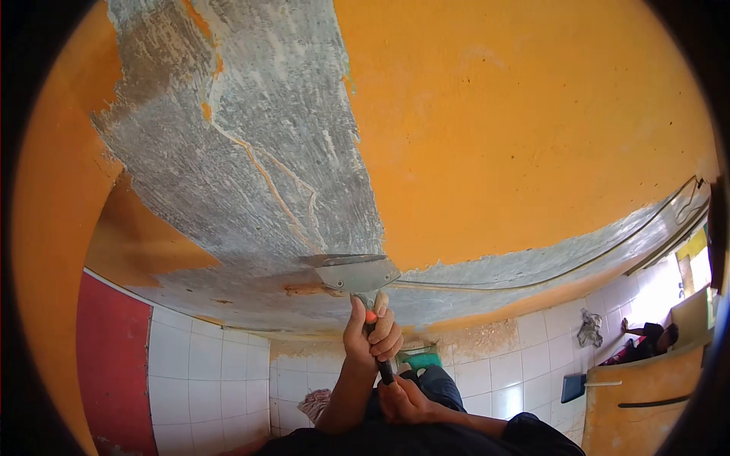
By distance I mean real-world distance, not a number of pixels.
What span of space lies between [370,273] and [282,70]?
24.5cm

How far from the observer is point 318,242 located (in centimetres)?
25.5

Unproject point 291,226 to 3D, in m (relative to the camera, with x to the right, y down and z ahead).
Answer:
(-0.076, -0.009, 0.221)

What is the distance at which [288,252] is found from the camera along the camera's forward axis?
0.275 metres

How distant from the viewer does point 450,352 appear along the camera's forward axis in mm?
1631

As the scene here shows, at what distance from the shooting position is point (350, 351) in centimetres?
29.1

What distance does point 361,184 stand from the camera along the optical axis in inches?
6.96

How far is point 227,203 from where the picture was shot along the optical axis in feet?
0.581

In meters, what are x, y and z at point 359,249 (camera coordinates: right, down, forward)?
(-0.012, 0.017, 0.280)

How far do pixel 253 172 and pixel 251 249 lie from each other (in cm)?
14.5

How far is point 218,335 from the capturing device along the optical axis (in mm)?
1221

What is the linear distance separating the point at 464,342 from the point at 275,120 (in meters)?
1.994

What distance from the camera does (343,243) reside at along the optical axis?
0.263 meters

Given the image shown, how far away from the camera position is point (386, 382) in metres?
0.303

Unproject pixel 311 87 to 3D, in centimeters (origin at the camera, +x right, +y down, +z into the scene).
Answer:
(-3.0, -7.7, 10.1)
